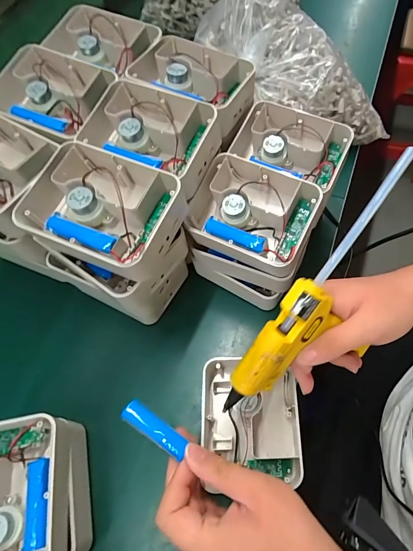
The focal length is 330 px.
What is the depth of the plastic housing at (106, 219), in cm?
30.7
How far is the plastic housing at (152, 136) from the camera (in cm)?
35.2
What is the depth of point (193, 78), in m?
0.371
